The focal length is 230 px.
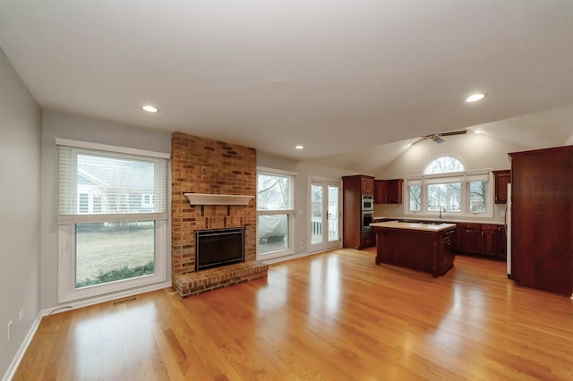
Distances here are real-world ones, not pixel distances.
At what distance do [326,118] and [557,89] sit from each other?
213 centimetres

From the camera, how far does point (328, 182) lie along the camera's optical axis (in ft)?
20.9

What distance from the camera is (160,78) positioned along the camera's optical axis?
196 centimetres

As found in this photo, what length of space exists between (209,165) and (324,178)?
3313mm

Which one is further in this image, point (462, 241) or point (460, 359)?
point (462, 241)

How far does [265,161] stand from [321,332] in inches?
133

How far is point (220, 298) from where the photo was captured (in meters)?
3.14

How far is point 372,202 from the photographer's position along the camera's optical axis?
702 cm

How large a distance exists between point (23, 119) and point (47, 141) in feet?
2.41

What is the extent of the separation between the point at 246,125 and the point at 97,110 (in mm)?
1730

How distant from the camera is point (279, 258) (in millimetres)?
5117

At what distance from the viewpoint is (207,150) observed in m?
3.83

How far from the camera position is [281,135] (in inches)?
142

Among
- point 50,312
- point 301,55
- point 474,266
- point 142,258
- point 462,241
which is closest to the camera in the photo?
point 301,55

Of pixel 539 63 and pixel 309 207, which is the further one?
pixel 309 207

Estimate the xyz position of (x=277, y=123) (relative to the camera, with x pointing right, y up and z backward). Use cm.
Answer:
(-11, 90, -309)

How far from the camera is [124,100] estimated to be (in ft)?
7.91

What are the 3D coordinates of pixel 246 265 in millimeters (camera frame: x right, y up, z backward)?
(-699, -1311, -4020)

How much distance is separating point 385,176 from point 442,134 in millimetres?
2725

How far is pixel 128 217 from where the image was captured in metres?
3.16

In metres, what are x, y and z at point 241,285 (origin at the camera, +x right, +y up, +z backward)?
(-0.71, -1.50, -3.61)

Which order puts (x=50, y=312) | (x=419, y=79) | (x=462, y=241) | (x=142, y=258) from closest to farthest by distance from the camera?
(x=419, y=79)
(x=50, y=312)
(x=142, y=258)
(x=462, y=241)

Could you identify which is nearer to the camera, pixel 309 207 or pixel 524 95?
pixel 524 95
